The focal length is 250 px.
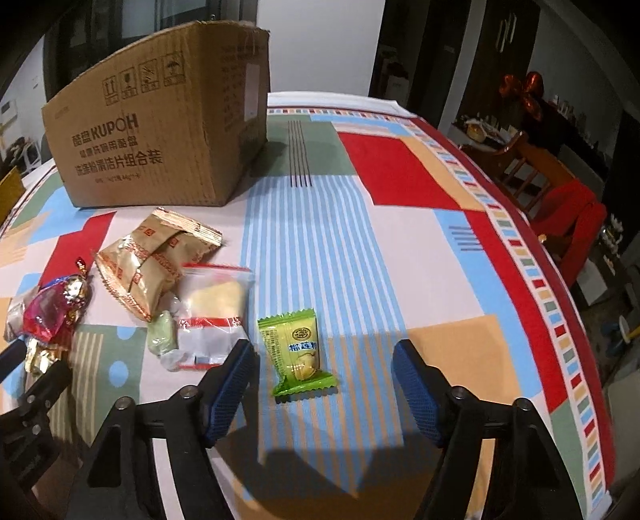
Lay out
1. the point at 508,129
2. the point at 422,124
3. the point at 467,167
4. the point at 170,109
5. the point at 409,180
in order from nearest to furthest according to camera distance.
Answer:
the point at 170,109, the point at 409,180, the point at 467,167, the point at 422,124, the point at 508,129

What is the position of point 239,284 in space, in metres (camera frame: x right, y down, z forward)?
(-0.049, 0.005, 0.138)

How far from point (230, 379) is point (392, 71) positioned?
3647mm

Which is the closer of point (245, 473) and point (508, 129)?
point (245, 473)

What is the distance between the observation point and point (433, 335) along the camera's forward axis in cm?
14.0

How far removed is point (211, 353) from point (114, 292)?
7.3 centimetres

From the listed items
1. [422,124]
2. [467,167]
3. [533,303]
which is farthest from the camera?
[422,124]

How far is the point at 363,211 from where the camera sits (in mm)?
202

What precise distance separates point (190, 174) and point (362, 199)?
14.8cm

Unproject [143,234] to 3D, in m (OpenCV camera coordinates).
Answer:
(-0.110, -0.025, 0.120)

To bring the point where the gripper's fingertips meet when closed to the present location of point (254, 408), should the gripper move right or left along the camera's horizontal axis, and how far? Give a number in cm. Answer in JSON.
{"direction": "left", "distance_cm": 3.6}

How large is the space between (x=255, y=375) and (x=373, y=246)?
12.0 centimetres

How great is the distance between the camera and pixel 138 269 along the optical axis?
0.112 meters

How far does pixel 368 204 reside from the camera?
0.687 ft

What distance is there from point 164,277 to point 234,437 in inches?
3.77

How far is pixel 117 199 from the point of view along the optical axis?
6.86 inches

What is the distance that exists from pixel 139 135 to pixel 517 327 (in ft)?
1.070

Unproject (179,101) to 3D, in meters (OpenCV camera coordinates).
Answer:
(-0.093, -0.113, 0.109)

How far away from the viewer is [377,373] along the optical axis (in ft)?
0.406

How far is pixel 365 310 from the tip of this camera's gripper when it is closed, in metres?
0.033

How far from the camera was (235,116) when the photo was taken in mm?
157

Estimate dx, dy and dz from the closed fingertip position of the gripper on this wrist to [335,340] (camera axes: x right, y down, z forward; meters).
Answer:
(0.005, -0.001, 0.004)

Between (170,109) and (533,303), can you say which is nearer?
(170,109)

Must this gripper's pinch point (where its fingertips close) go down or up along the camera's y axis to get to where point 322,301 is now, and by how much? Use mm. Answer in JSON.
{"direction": "up", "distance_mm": 21}

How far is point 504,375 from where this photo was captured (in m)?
0.124

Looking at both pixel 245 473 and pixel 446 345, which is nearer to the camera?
pixel 245 473

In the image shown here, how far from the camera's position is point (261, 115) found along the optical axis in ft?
0.721
